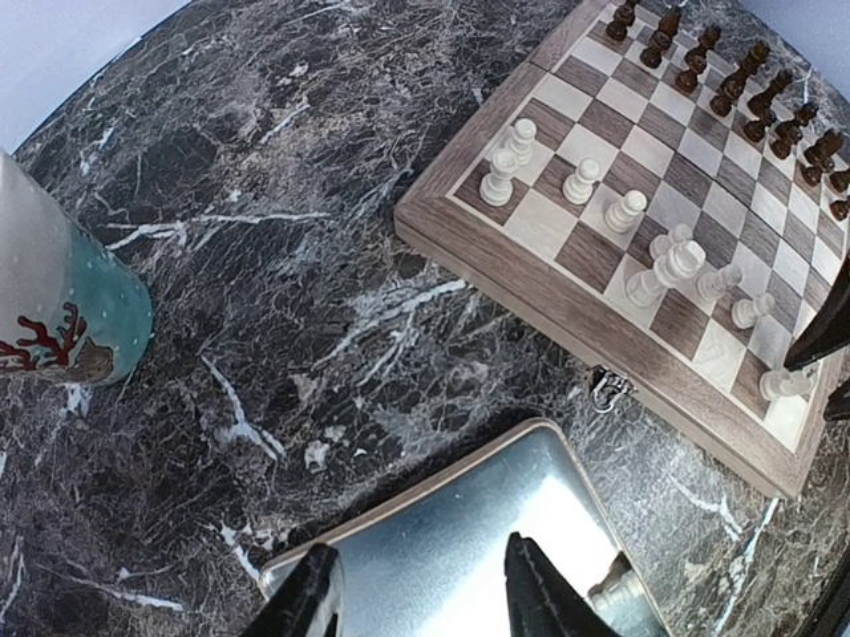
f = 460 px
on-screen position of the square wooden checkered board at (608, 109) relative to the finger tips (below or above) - above
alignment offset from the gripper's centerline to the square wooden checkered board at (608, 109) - right by 4.7 in, up by 4.2 in
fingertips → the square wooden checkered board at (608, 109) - 10.6 in
